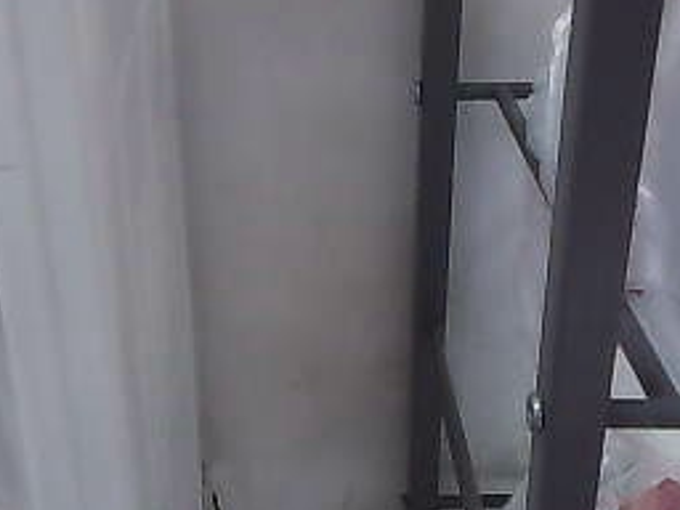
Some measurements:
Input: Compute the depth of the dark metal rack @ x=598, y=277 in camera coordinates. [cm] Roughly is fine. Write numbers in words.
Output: thirty-five centimetres
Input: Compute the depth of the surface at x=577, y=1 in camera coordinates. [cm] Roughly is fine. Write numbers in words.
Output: thirty-two centimetres
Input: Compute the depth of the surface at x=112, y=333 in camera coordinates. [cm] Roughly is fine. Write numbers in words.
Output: forty-one centimetres
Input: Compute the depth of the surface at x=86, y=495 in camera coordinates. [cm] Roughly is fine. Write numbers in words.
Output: forty-five centimetres
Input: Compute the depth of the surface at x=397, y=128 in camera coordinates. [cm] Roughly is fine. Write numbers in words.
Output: seventy centimetres
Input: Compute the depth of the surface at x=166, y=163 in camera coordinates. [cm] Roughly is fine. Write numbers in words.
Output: sixty centimetres
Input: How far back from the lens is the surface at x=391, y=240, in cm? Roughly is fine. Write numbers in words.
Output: seventy-four centimetres
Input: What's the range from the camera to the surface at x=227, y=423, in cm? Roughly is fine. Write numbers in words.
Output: eighty-two centimetres
